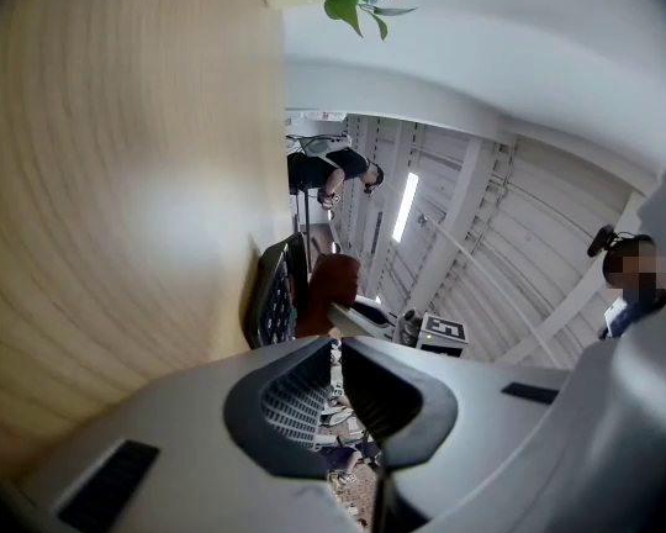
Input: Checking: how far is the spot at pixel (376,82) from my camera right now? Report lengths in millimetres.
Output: 792 millimetres
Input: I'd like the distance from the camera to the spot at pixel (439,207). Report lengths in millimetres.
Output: 2618 millimetres
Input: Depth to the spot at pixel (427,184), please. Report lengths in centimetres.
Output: 278.9 centimetres
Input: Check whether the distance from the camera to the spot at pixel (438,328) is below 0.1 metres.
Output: no
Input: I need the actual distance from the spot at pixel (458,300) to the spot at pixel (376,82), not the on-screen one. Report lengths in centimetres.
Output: 290.1 centimetres
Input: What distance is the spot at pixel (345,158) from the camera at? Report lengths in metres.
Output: 1.274 metres
